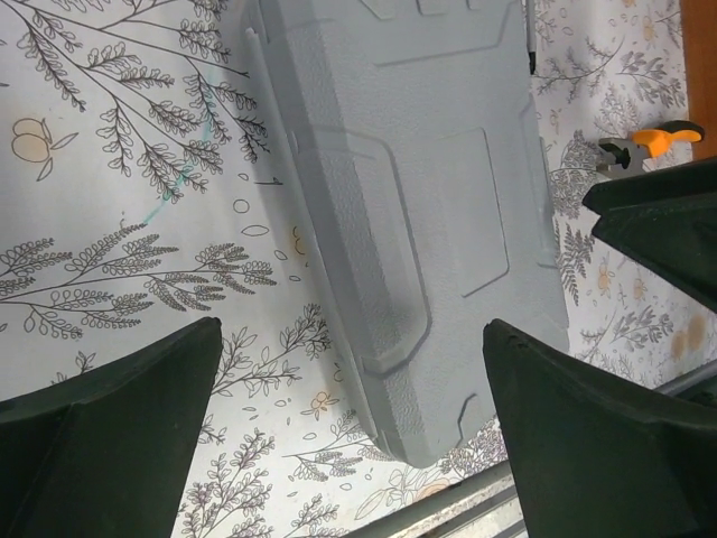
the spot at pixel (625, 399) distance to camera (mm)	82
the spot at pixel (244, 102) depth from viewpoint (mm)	170
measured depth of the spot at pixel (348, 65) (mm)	139
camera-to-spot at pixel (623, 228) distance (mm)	178
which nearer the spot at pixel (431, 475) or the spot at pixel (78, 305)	spot at pixel (78, 305)
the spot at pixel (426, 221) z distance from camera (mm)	164
